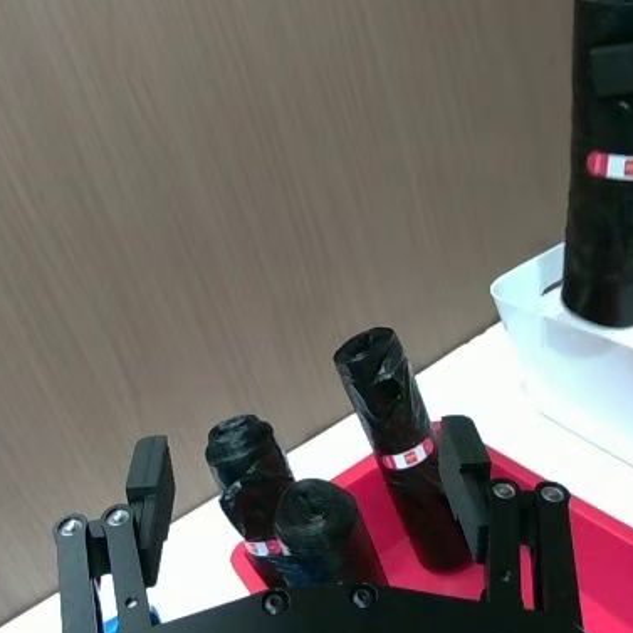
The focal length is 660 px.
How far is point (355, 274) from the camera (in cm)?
62.7
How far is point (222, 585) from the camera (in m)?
0.498
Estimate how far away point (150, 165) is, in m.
0.532
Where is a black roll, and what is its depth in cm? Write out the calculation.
Location: (370, 361)
Edge pixels: (360, 335), (456, 566)
Size in the image = sqrt((456 - 360)**2 + (566 - 335)**2) = 250 px
Real size ~ 16.1 cm
Depth = focal length * real size / size in the image = 660 * 16.1 / 250 = 42.5 cm
